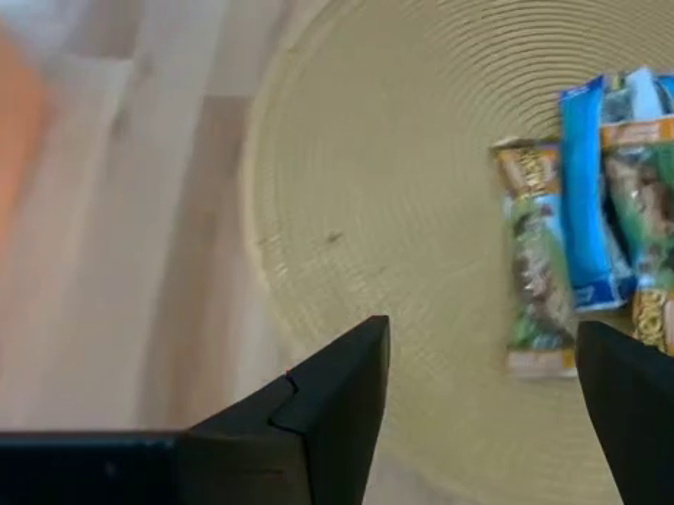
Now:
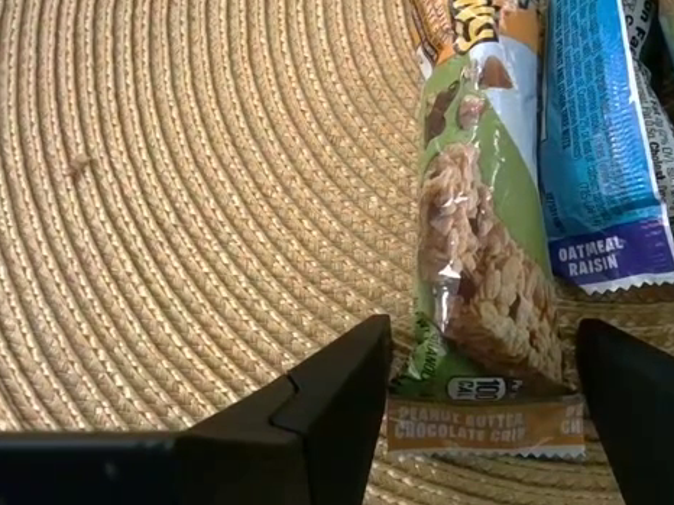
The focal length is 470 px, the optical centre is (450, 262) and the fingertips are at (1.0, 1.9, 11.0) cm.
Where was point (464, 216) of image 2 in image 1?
[537, 270]
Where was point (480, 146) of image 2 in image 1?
[542, 241]
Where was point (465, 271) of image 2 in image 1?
[539, 293]
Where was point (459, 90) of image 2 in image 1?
[531, 216]
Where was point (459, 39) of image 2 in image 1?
[527, 192]
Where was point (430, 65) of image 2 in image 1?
[511, 199]
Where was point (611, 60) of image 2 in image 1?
[591, 211]
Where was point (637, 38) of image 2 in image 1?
[602, 202]
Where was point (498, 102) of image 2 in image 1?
[549, 223]
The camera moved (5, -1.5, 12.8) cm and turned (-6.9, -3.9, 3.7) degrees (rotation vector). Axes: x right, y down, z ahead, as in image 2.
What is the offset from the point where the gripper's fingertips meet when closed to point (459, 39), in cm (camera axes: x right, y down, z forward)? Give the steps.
Match in image 1: (527, 192)
Lens distortion: small
Without the rotation = (527, 192) rotated by (6.9, 3.9, -3.7) degrees = (556, 125)
Disparity in x = 556 - 459 = 97 px
Pixels from centre = 556 - 450 = 106 px
Depth = (focal length * move right - pixels from centre * move ahead) / disparity = (470 * 5 - 106 * 12.8) / 97 = (2350 - 1356.8) / 97 = 993.2 / 97 = 10.2 cm
Right of the camera = (x - centre x) * depth / focal length = (459 - 450) * 10.2 / 470 = 0.2 cm
Down from the camera = (y - centre y) * depth / focal length = (39 - 262) * 10.2 / 470 = -4.8 cm
From the fingertips = (right, down, depth) - fingertips = (0.2, -4.8, 10.2) - (1.0, 1.9, 11.0) = (-0.8, -6.7, -0.8) cm
Between the fingers? no
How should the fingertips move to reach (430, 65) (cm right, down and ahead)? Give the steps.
Match in image 1: (511, 199)
Lens distortion: small
Without the rotation = (511, 199) rotated by (6.9, 3.9, -3.7) degrees = (540, 134)
Disparity in x = 540 - 430 = 110 px
Pixels from centre = 540 - 450 = 90 px
Depth = (focal length * move right - pixels from centre * move ahead) / disparity = (470 * 5 - 90 * 12.8) / 110 = (2350 - 1152) / 110 = 1198 / 110 = 10.9 cm
Right of the camera = (x - centre x) * depth / focal length = (430 - 450) * 10.9 / 470 = -0.5 cm
Down from the camera = (y - centre y) * depth / focal length = (65 - 262) * 10.9 / 470 = -4.6 cm
From the fingertips = (right, down, depth) - fingertips = (-0.5, -4.6, 10.9) - (1.0, 1.9, 11.0) = (-1.5, -6.5, -0.1) cm
Between the fingers? no
